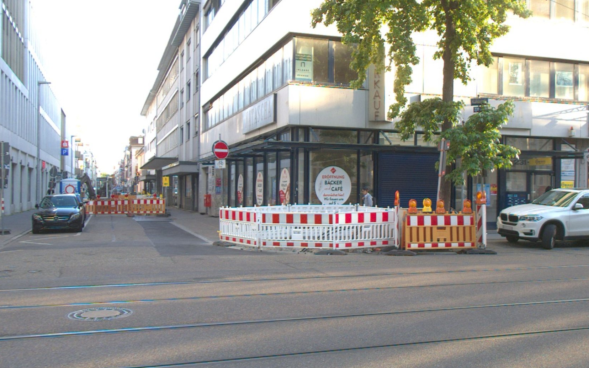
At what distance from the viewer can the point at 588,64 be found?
80.4ft

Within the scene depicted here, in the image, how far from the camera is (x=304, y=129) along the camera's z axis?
20.5m

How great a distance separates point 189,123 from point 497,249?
3231 centimetres

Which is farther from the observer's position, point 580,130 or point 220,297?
point 580,130

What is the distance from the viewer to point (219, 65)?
105ft

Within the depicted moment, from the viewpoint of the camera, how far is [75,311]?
736 centimetres

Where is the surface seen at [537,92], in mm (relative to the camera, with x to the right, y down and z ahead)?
(10073, -3620, 23800)

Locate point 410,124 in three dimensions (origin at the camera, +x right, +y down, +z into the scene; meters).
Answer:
(3.57, -1.75, 17.63)

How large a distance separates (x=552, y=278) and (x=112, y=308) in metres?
7.57

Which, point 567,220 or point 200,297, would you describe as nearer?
point 200,297

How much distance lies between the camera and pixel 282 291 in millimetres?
9060

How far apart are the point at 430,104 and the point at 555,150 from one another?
7.62 metres

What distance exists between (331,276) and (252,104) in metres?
14.9

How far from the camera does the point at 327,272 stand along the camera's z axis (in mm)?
11182

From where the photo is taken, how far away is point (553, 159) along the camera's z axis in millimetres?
23788

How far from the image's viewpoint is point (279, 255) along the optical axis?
1468 centimetres

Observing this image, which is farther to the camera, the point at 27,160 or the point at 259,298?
the point at 27,160

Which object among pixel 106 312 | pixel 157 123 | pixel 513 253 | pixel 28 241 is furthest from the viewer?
pixel 157 123

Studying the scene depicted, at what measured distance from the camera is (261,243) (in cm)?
1770

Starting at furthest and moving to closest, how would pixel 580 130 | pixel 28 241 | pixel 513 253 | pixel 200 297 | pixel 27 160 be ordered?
pixel 27 160 > pixel 580 130 > pixel 28 241 > pixel 513 253 > pixel 200 297

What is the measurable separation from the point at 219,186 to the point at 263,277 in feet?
74.9

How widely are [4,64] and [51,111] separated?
26720 mm

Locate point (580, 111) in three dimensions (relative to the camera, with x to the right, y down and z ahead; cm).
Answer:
(1176, -286, 2359)
